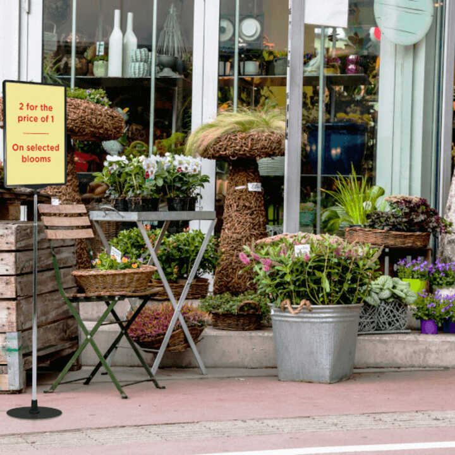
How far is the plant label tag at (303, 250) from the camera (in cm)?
1094.5
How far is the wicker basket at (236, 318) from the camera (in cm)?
1225.0
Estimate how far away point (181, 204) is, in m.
11.211
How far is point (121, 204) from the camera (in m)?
10.969
